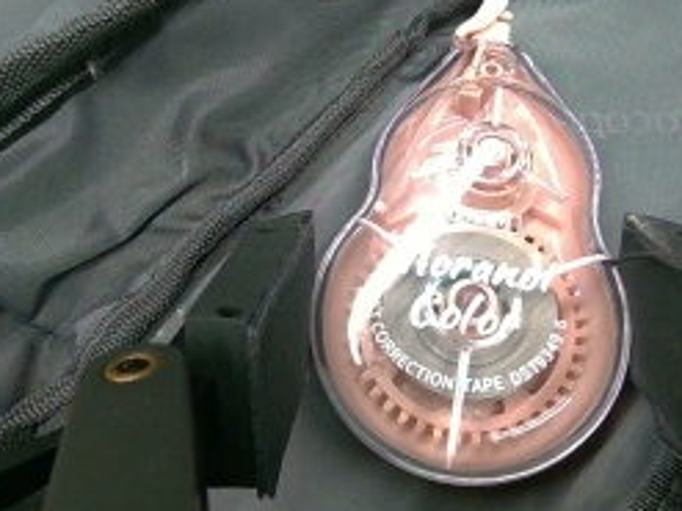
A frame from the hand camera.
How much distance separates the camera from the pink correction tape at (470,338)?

3 inches.

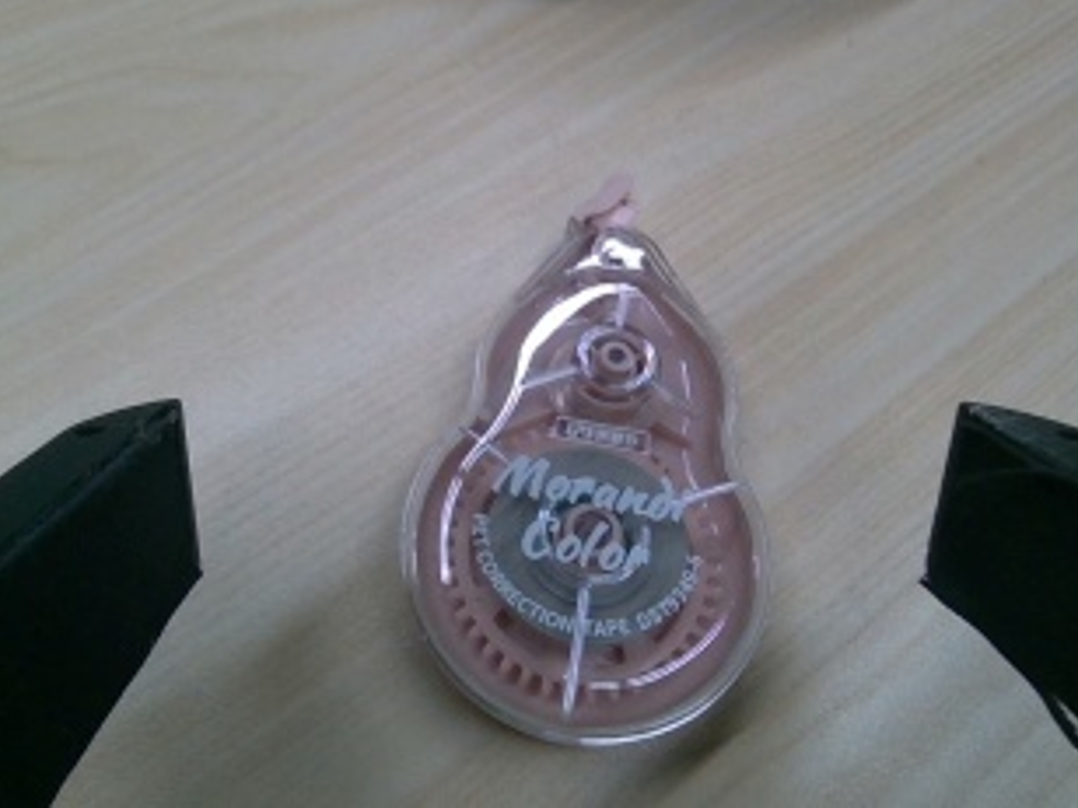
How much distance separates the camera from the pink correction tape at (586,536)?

4 inches.

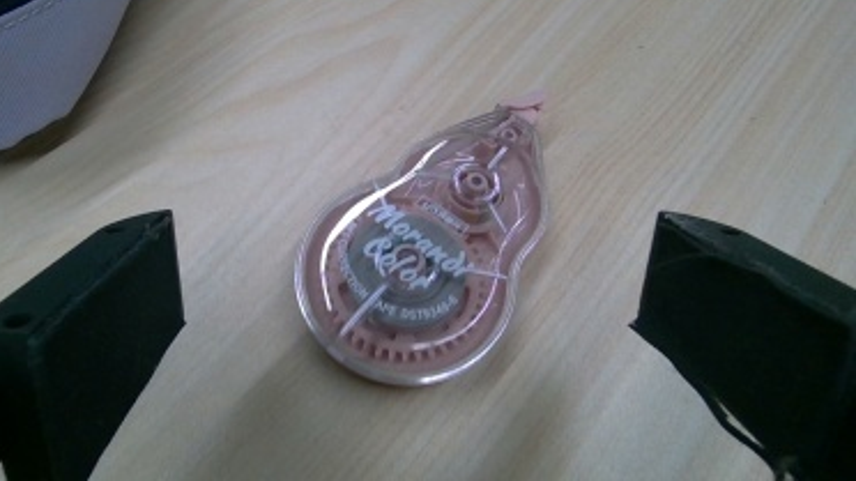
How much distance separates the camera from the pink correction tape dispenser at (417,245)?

5 inches.

